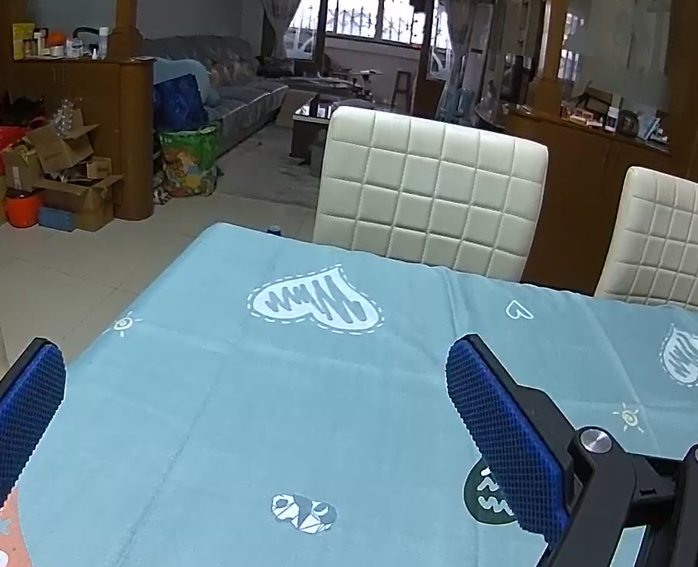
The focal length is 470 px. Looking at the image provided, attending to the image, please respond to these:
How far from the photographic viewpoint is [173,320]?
50.7 centimetres

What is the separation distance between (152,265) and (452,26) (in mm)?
4626

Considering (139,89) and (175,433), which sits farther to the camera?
(139,89)

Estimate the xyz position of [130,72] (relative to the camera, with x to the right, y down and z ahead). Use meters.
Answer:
(-1.027, -1.005, 1.897)

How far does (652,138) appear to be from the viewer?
6.096 feet

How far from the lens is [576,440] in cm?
8.2

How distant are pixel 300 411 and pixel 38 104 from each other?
2392mm

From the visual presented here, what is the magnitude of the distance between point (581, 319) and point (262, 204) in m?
2.318

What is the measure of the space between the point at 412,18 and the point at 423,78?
2.356 ft

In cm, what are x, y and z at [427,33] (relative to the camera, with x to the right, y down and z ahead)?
(101.6, -280.4, 481.2)

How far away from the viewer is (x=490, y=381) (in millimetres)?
103

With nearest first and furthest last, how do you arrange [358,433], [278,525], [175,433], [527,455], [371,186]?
[527,455]
[278,525]
[175,433]
[358,433]
[371,186]

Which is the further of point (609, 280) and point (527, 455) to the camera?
point (609, 280)

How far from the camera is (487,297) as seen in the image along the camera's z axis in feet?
2.186

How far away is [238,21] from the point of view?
471.1 centimetres

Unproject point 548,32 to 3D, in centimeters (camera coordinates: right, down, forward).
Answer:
(93.7, -103.7, 171.8)

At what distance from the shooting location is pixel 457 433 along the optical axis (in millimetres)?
434

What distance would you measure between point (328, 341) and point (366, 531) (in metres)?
0.239

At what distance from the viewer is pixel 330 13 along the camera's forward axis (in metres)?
4.695

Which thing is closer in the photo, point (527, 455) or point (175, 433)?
point (527, 455)

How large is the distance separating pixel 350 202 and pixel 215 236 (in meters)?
0.241

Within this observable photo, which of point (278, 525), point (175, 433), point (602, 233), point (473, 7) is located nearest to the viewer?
point (278, 525)

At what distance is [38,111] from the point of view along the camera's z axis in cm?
192.0
